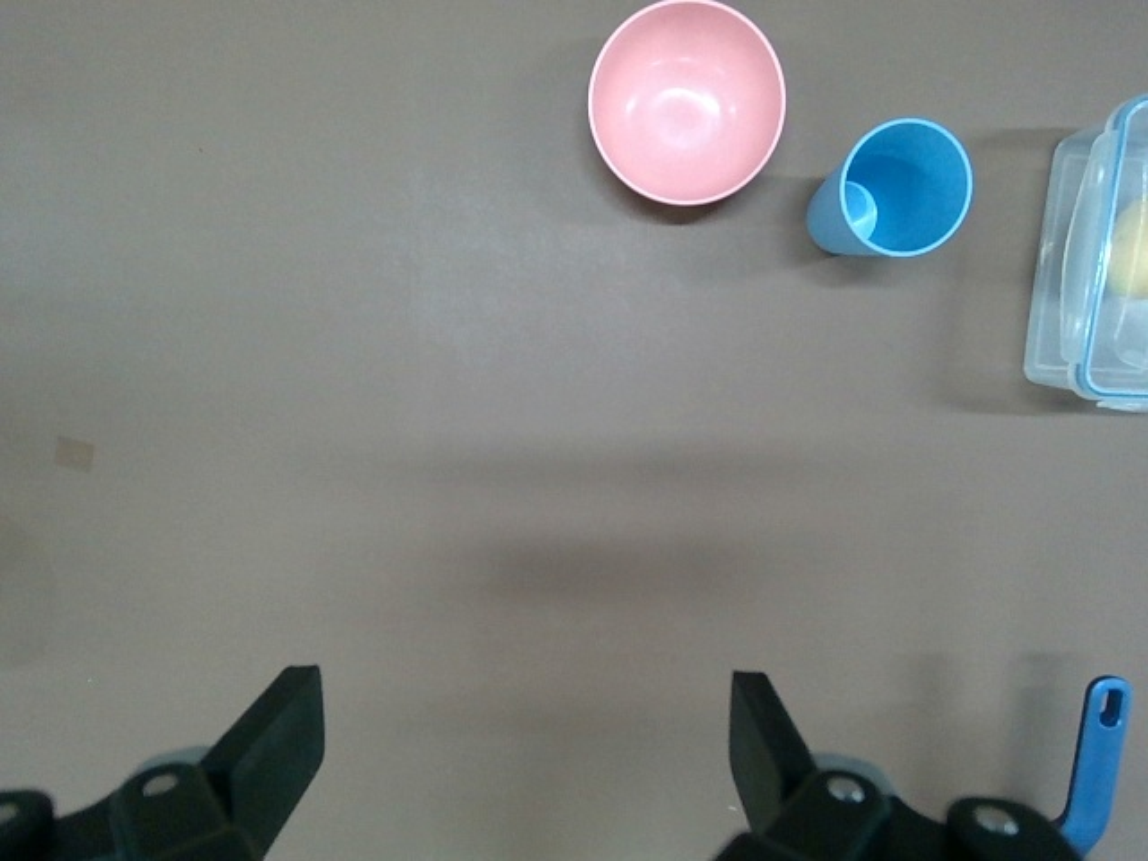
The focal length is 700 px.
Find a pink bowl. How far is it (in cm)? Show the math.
Position in the image: (687, 85)
Edges: (589, 102), (784, 102)
Apparent size = 784 - 589 = 195 px
Actual size ≈ 13.3 cm
Depth = focal length × actual size / apparent size = 700 × 13.3 / 195 = 47.7 cm
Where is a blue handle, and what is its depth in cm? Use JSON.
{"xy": [1105, 713], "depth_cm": 49.7}
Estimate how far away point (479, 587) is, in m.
0.568
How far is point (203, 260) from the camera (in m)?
0.533
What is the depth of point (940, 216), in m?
0.451
